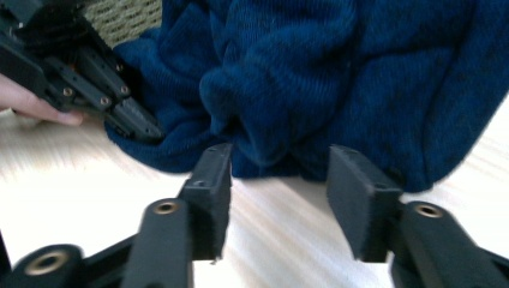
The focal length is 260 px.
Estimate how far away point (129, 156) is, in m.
0.22
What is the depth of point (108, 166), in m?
0.22
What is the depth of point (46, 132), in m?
0.26
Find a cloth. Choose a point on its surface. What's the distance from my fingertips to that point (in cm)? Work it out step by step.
Where the fingertips would meet: at (274, 159), depth ≈ 11.2 cm
Cloth: at (285, 78), depth ≈ 12.7 cm
Ahead = object depth - fingertip depth = 12.7 - 11.2 = 1.5 cm
Right of the fingertips ≈ 0.6 cm
Down from the fingertips ≈ -3.8 cm
Straight-line distance = √(ahead² + right² + down²) = √(1.5² + 0.6² + (-3.8)²) = 4.1 cm
